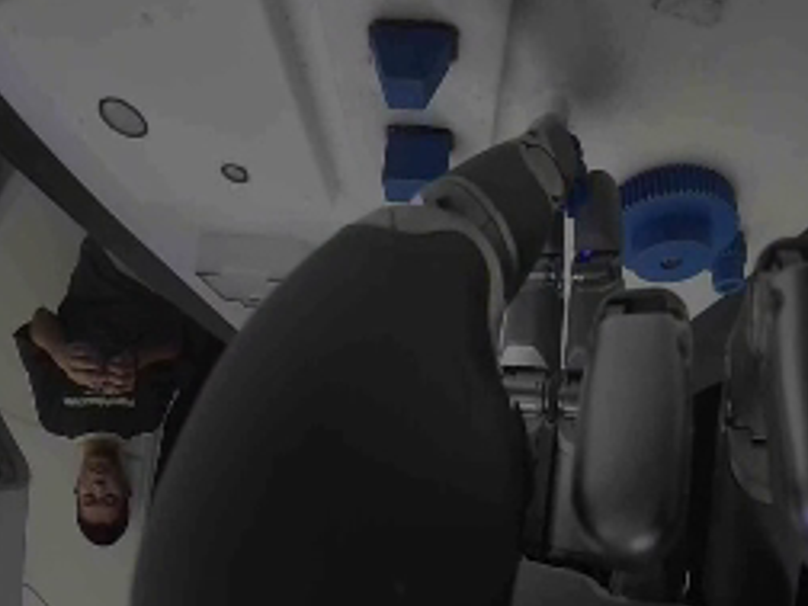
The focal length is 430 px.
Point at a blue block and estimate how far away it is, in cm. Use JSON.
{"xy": [412, 62], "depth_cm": 10.1}
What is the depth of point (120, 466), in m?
1.090
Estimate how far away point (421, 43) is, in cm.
10.3
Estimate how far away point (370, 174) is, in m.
0.162
